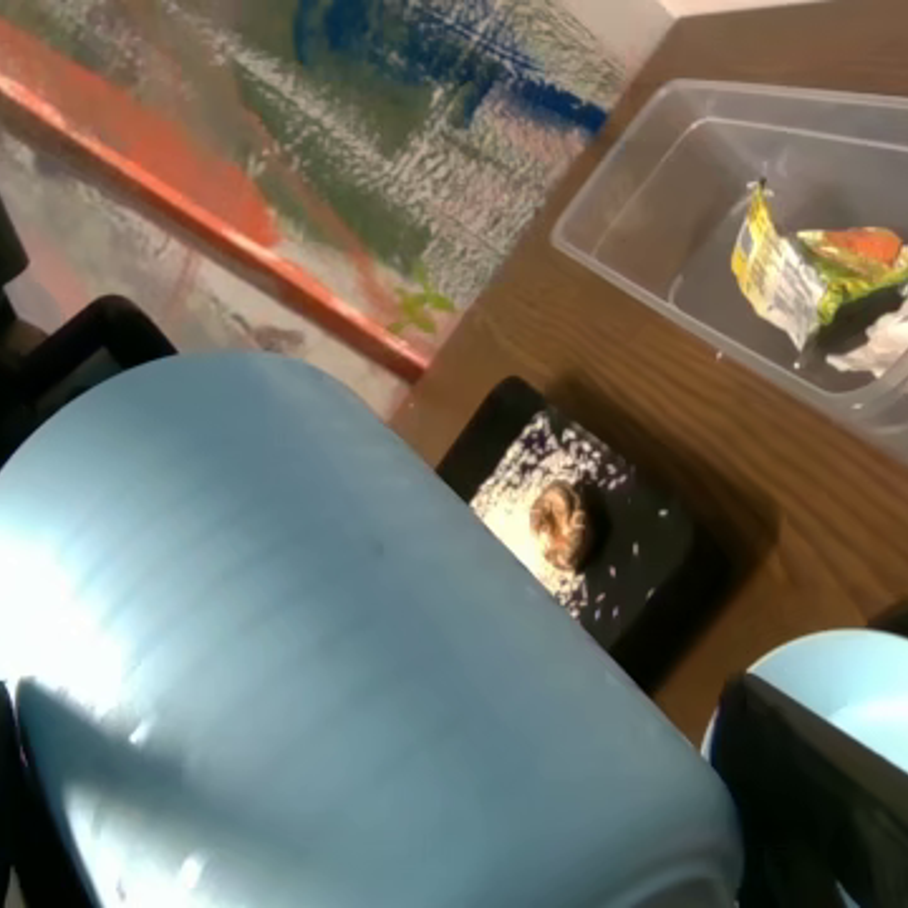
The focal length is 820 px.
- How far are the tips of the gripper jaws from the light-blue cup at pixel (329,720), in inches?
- It measures 0.7 in.
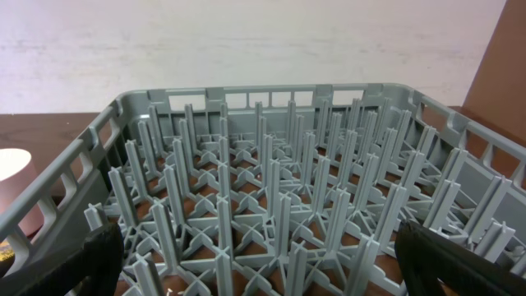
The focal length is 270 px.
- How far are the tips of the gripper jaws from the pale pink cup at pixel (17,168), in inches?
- It measures 12.0 in.
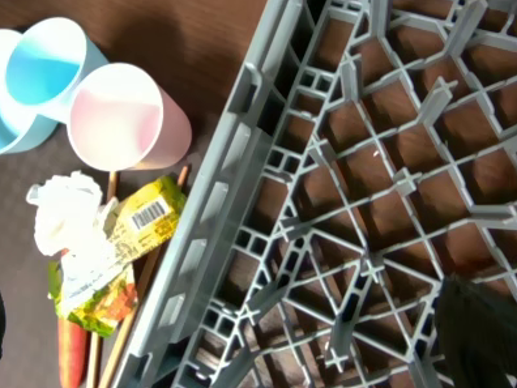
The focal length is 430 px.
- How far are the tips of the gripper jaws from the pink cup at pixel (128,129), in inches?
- It measures 10.2 in.
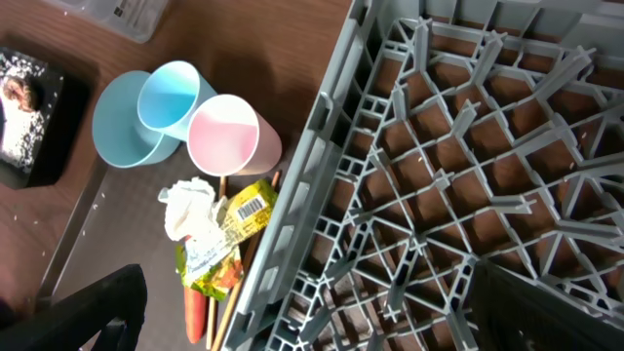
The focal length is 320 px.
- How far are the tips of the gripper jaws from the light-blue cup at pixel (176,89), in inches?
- It measures 12.4 in.
